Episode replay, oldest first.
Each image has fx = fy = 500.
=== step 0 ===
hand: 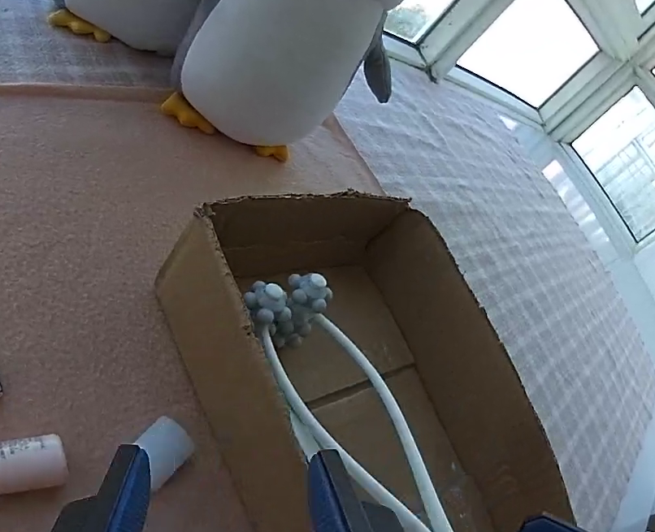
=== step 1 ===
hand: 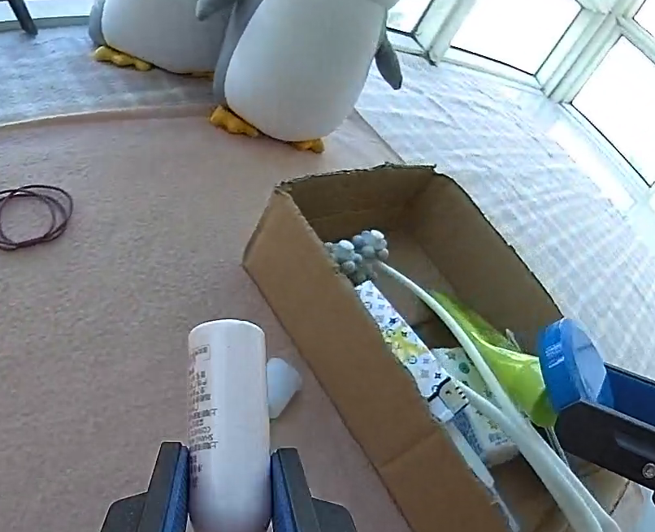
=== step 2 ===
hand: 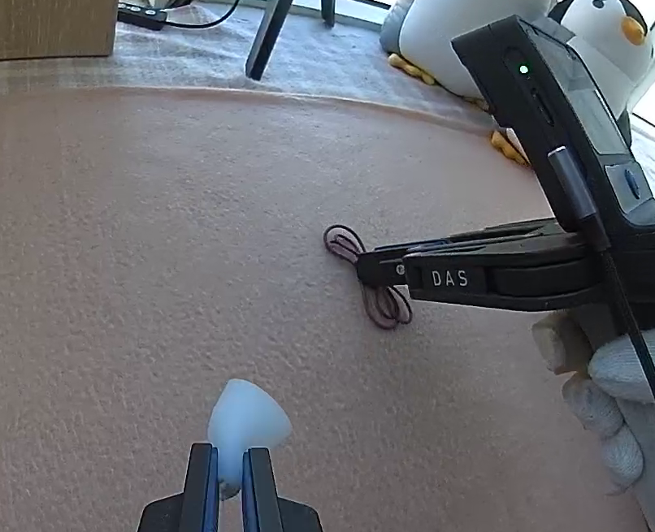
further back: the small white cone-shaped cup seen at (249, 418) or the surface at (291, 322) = The surface at (291, 322)
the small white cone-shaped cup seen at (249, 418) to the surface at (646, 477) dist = 16.0 cm
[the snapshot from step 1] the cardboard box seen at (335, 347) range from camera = 24.6 cm
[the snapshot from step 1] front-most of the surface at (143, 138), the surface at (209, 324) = The surface at (209, 324)
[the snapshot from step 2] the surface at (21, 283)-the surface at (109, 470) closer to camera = The surface at (109, 470)
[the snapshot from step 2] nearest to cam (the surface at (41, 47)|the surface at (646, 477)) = The surface at (646, 477)
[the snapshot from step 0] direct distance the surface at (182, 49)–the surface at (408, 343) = 25.8 cm
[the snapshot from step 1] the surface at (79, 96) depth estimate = 34.7 cm
